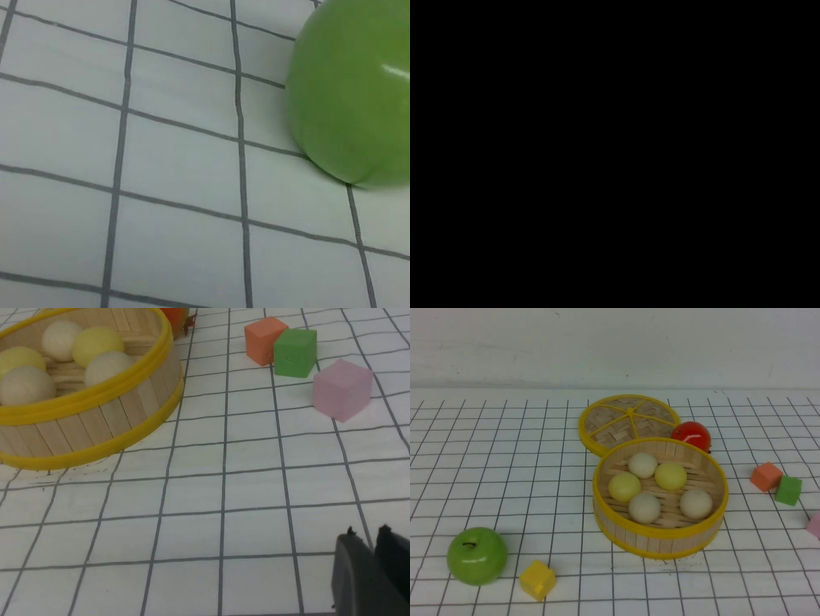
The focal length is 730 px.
Prompt: Quick one: the surface at column 251, row 185 nearer the lens than the surface at column 234, row 58? Write 1 for yes and 0 for no.
Response: 1

Prompt: Less than 20 in from the camera: is that where the surface at column 353, row 45 is? Write 1 for yes and 0 for no.
Response: 1

Prompt: Looking from the camera, how much further away is the surface at column 151, row 5 than the surface at column 51, row 81? Reply in plain English.
Response: Estimated 2.1 in.

Prompt: Depth check: which is nearer the camera, the surface at column 29, row 46 or the surface at column 229, row 56? Reply in plain English.
Response: The surface at column 29, row 46, I think.

